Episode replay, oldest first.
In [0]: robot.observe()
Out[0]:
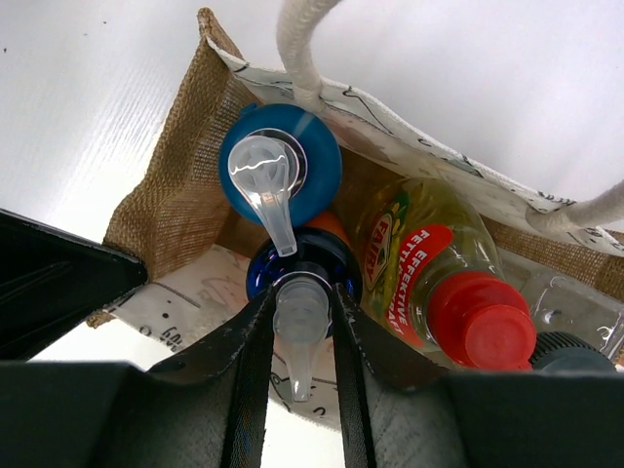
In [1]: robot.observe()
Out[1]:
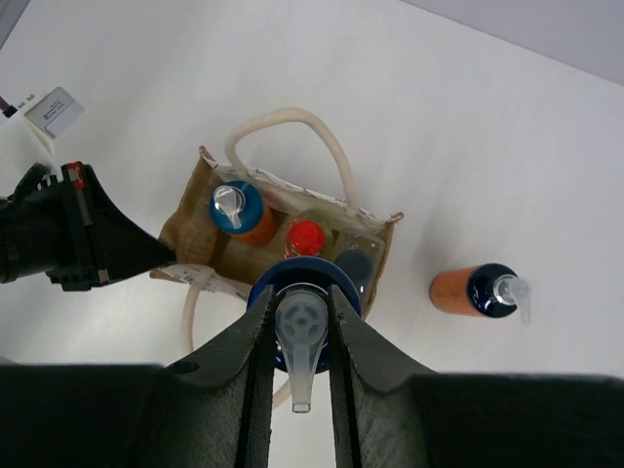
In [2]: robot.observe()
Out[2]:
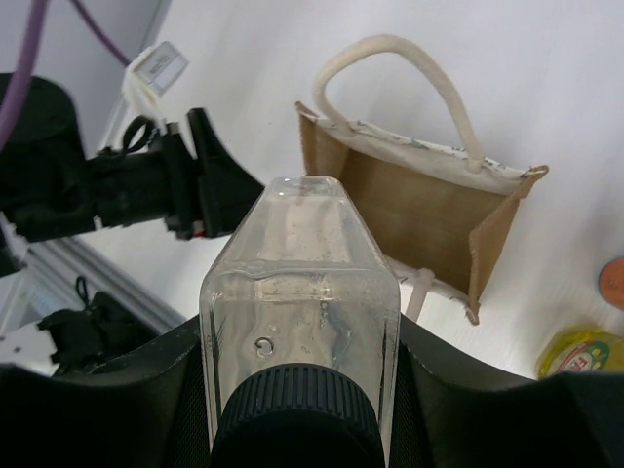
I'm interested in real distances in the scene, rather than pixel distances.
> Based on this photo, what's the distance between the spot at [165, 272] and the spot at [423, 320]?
~39.2 cm.
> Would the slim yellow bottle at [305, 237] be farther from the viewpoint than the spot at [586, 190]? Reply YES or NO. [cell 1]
NO.
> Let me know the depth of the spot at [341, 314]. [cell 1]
~11.3 cm.
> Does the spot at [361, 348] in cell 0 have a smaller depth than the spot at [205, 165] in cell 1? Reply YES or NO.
YES.
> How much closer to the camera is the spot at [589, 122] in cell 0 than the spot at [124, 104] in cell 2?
36.3 cm.
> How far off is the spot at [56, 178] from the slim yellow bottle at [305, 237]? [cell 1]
~19.6 cm.
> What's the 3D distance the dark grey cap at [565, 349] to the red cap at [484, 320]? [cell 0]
~5.2 cm.
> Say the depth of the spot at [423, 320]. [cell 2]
~44.8 cm.
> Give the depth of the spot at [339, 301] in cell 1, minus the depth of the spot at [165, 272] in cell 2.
-47.0 cm.
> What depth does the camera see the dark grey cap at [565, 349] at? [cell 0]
~13.4 cm.
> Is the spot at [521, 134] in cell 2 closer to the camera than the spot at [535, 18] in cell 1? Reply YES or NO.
YES.
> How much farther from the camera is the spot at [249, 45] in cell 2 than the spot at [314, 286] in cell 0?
41.4 cm.
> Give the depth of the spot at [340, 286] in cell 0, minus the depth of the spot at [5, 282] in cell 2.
-58.4 cm.
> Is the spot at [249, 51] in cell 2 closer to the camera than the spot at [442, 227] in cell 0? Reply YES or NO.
NO.
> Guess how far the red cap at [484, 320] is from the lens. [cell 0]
~10.6 cm.
